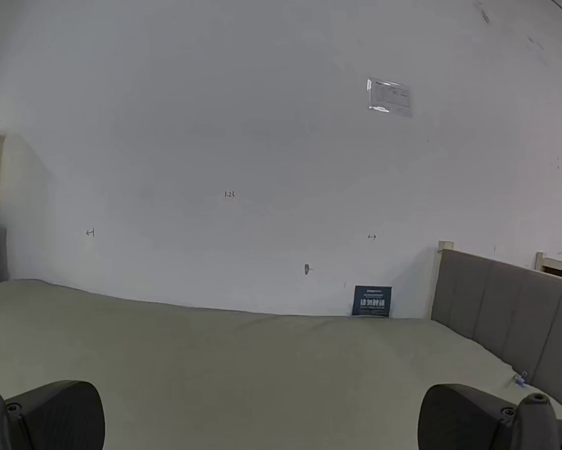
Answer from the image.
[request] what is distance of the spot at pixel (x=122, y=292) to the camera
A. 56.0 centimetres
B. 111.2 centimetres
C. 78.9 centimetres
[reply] B
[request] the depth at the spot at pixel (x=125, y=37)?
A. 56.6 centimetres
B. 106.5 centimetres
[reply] B
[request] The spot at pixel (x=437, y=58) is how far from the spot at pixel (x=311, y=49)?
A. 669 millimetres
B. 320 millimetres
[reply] A
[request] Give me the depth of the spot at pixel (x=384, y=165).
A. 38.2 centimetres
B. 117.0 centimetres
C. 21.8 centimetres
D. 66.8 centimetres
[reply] B
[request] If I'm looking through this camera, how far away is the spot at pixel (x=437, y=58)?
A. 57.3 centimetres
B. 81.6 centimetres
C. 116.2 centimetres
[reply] C
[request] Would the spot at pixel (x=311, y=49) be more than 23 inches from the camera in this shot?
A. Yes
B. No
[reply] A
